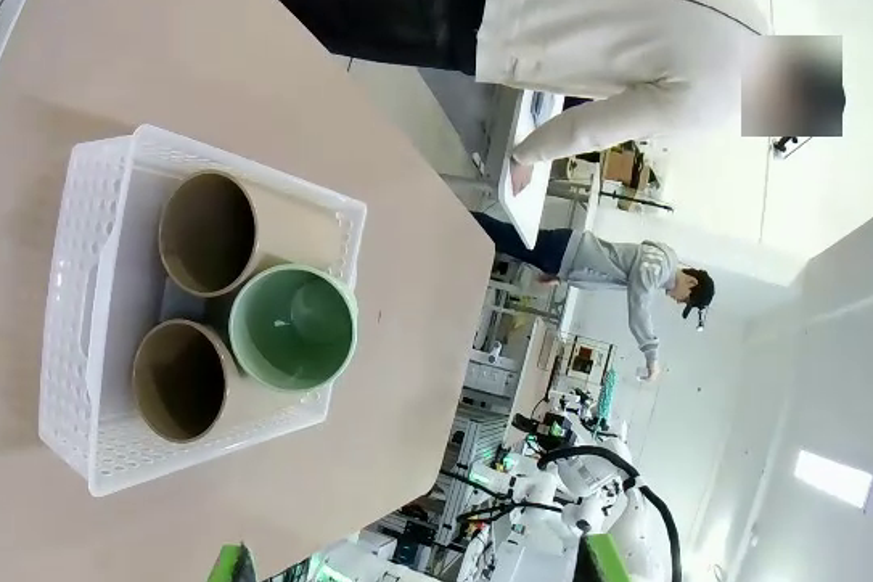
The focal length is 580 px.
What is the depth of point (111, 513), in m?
0.411
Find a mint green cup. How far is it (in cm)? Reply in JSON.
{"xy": [295, 314], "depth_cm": 40.7}
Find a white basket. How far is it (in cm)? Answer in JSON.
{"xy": [108, 293], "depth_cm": 27.9}
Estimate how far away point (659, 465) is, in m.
4.553
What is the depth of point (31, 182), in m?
0.280
